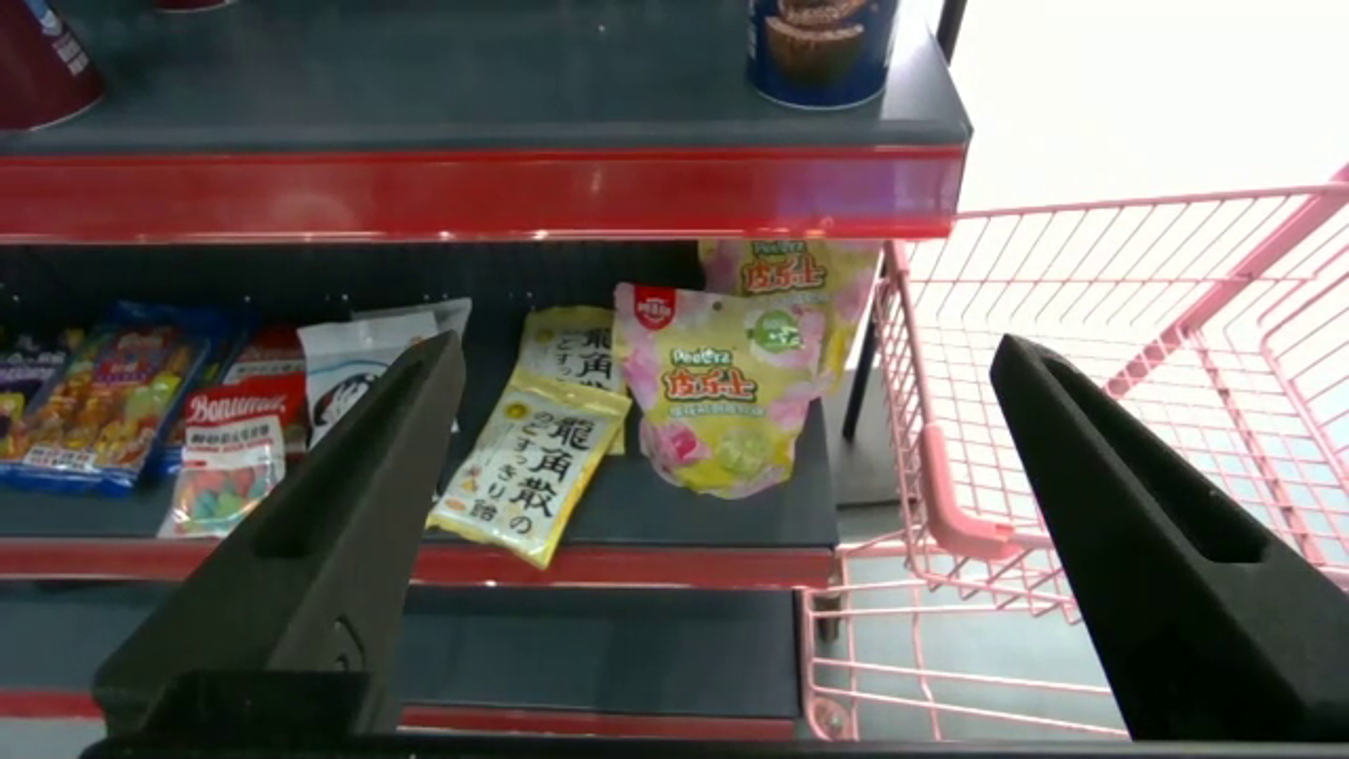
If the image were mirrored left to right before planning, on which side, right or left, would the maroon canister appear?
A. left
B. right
B.
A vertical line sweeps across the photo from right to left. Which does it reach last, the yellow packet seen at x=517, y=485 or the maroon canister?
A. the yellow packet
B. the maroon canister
B.
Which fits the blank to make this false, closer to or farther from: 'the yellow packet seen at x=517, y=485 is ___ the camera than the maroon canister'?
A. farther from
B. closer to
B.
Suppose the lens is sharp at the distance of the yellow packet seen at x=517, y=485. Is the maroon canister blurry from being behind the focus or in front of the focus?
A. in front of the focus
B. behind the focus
A.
